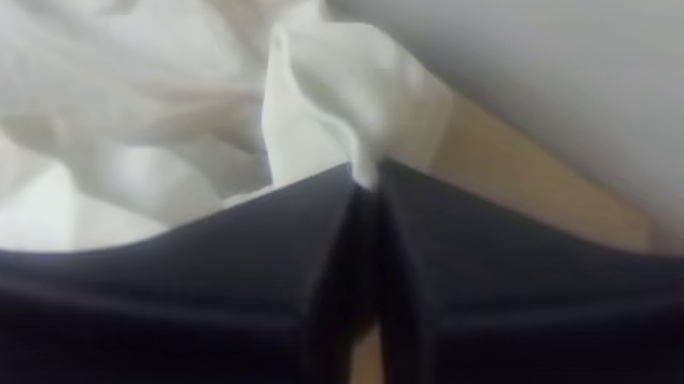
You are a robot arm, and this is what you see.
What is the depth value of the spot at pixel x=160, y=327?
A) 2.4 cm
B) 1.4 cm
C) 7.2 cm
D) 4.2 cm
D
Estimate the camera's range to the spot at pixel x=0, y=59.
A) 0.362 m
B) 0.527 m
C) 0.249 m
A
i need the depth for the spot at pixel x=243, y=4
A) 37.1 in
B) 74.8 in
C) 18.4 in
C
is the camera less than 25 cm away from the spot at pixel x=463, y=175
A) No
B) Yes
A
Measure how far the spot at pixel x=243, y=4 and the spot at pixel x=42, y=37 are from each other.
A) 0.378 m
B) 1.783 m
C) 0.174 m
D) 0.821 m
C
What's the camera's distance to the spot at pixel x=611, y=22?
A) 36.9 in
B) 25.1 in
B
